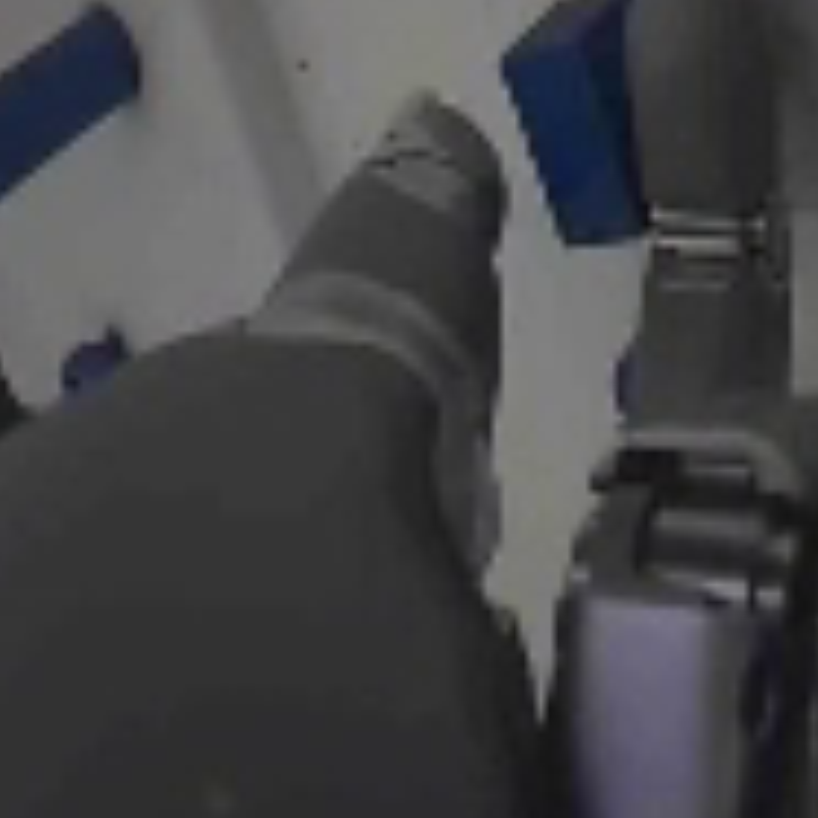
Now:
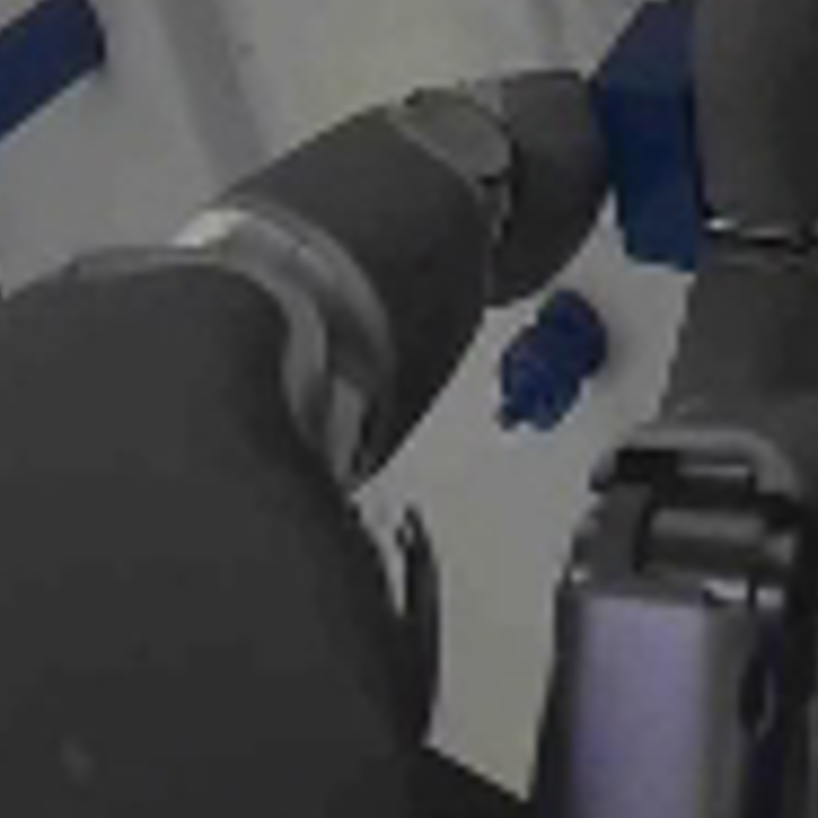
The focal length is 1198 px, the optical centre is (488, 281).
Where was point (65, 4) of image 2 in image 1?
[95, 28]
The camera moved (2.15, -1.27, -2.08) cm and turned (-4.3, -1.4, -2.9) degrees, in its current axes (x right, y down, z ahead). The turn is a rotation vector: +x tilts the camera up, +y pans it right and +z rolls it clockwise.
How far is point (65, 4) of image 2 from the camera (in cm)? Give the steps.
Same point in image 1: (95, 28)
Lens distortion: too large to triangulate
Estimated depth: about 23.5 cm
